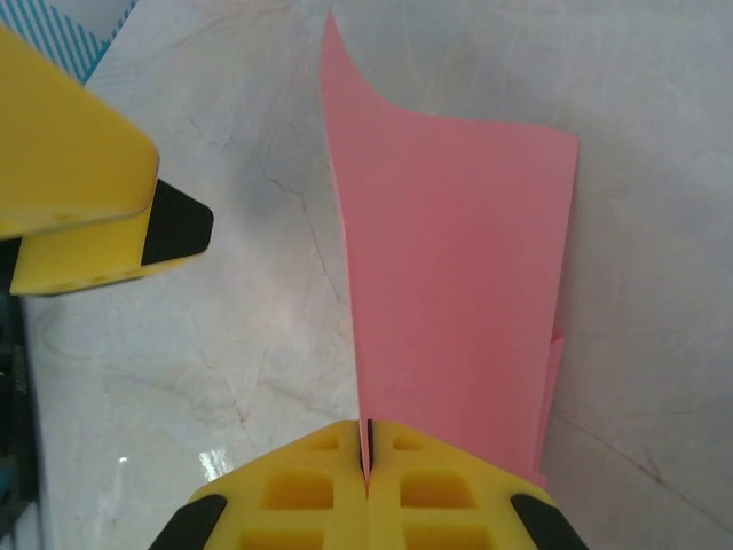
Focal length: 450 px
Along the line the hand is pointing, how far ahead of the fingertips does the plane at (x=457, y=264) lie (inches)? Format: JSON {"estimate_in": 2.7}
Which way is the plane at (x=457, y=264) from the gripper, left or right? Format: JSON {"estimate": "right"}
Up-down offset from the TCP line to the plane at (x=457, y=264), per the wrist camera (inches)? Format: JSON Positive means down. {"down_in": -0.4}
